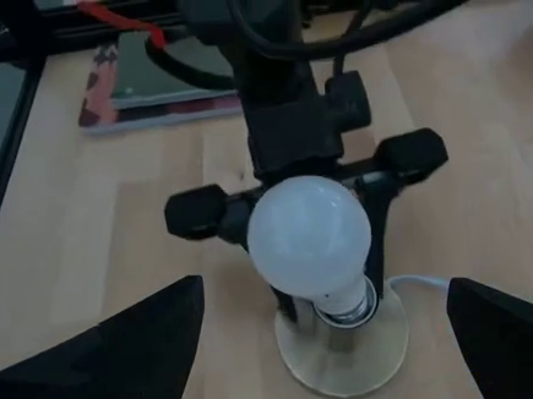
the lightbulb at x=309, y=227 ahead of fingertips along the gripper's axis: 7.1 cm
